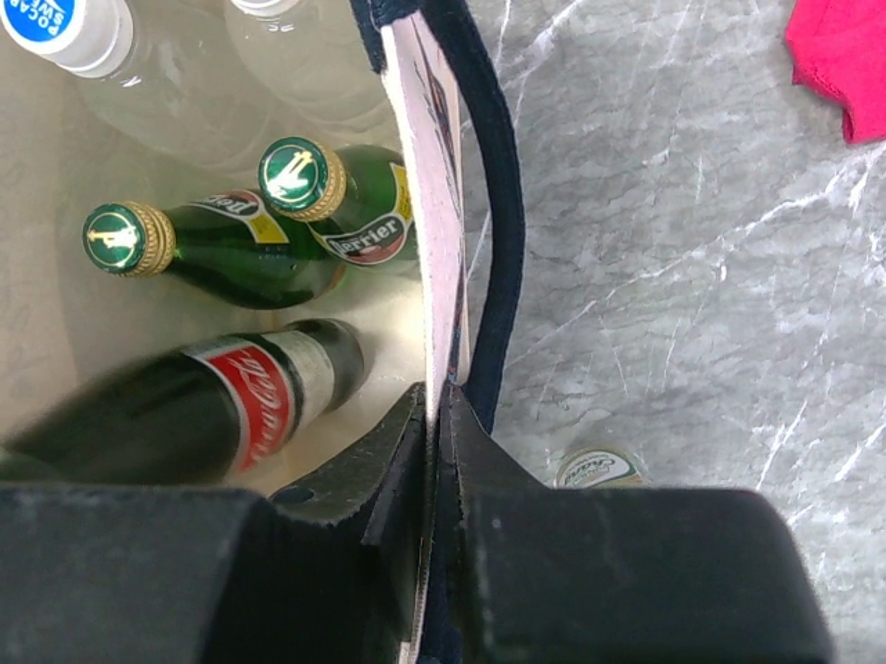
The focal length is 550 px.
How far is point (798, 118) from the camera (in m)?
0.334
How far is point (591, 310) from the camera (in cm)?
36.1
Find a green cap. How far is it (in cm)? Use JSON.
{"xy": [302, 180], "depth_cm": 18.3}
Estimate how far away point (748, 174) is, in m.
0.341
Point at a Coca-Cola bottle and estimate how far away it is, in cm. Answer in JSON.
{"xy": [195, 414], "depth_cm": 19.9}
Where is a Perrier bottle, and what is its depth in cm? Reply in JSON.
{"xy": [229, 245], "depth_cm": 24.2}
